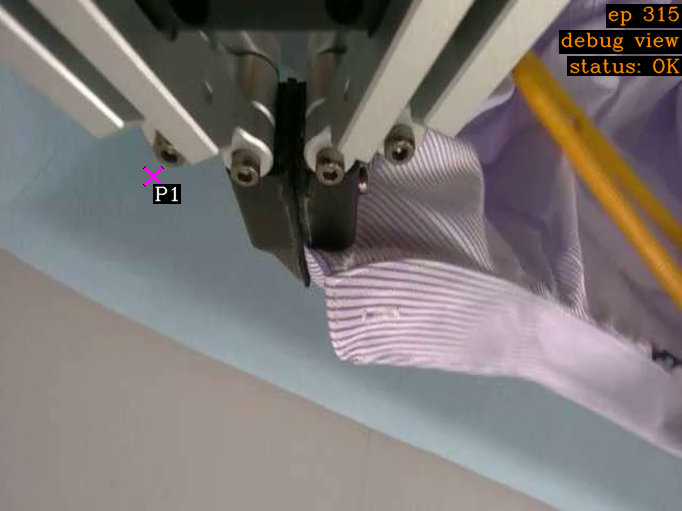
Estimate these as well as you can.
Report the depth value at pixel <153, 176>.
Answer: ~468 millimetres
